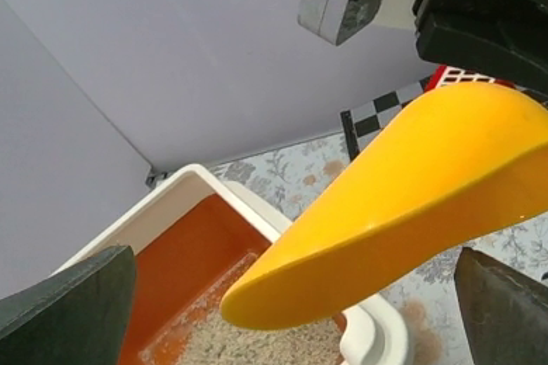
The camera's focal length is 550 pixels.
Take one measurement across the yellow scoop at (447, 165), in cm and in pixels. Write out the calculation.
True size ≈ 4.3 cm
Opposite edges: (415, 100), (481, 235)
Apparent size = √((481 − 415)² + (235 − 100)²) = 150 px
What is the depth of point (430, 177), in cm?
13.4
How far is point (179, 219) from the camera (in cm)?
69.2
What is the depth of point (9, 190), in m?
0.751
